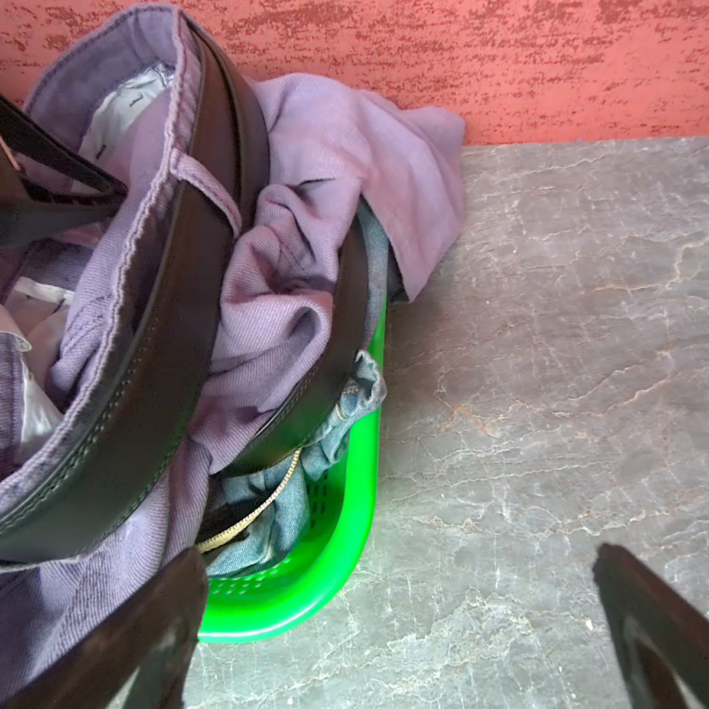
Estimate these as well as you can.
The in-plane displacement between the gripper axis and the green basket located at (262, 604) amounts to 7.0 cm left and 10.8 cm down.
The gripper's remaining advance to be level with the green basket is 6.3 cm.
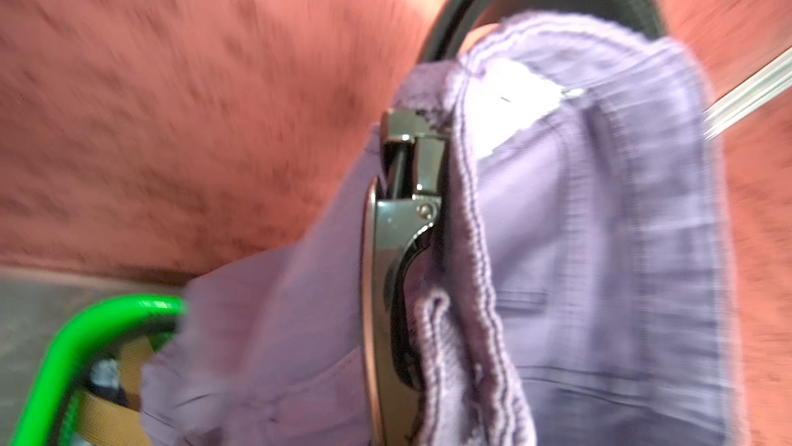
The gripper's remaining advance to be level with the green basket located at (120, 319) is 21.8 cm.
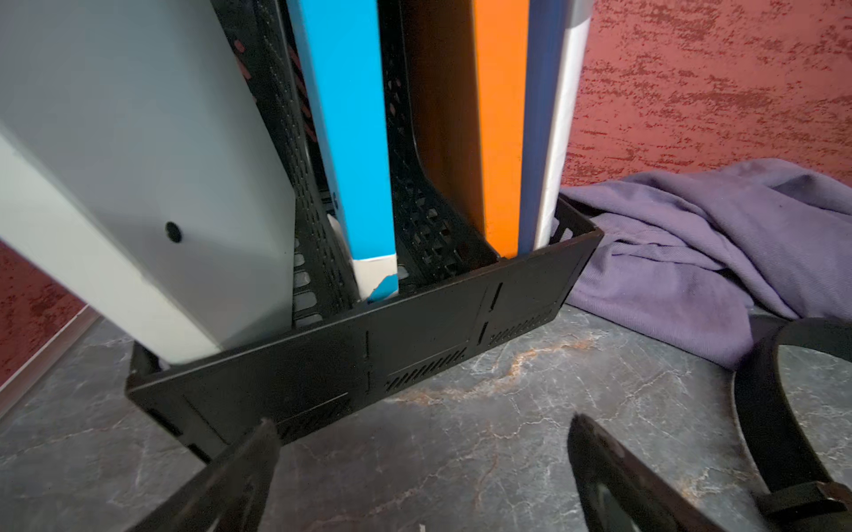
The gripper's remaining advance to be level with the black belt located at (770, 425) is 6.2 cm.
